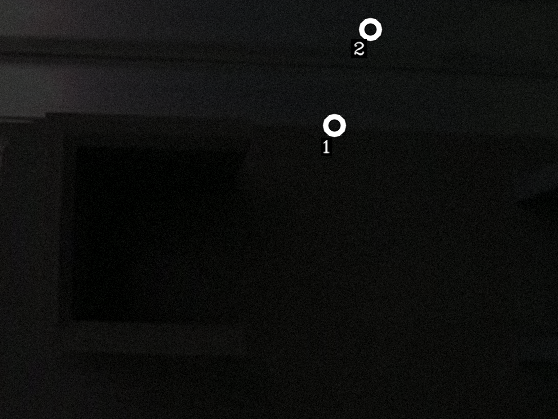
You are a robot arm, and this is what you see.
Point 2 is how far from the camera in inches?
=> 7.4
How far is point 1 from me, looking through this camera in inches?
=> 7.2
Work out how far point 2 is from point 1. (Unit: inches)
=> 0.9
